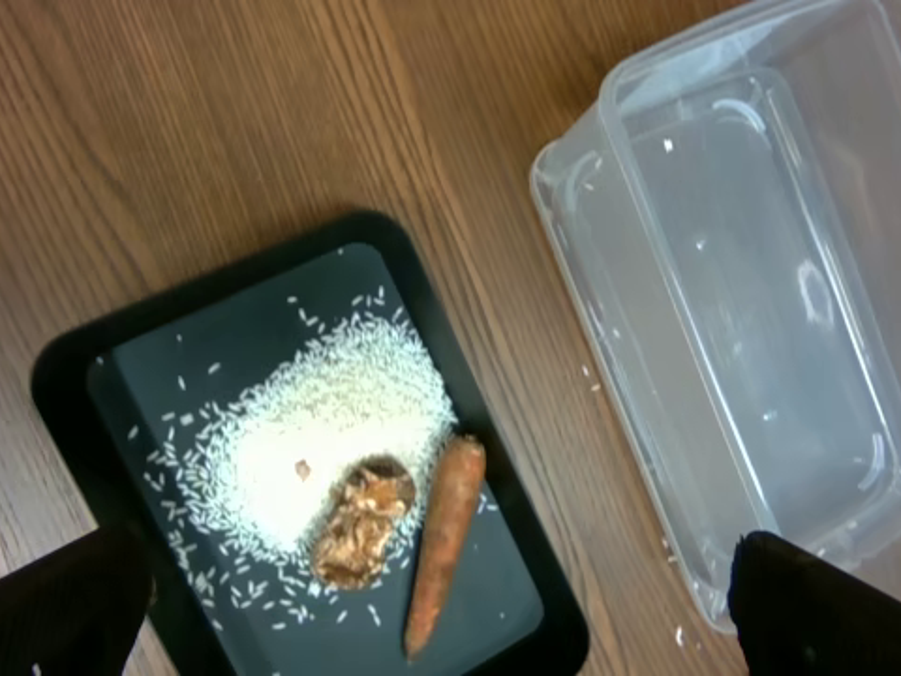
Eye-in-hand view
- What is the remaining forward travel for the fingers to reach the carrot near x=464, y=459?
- 19.3 cm
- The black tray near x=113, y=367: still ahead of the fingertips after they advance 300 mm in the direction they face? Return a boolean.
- False
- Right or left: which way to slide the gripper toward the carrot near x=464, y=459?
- Right
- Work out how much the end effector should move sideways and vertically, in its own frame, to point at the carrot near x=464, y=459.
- 1.1 cm right and 12.7 cm down
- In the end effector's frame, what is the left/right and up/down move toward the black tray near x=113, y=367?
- 16.8 cm left and 7.6 cm down
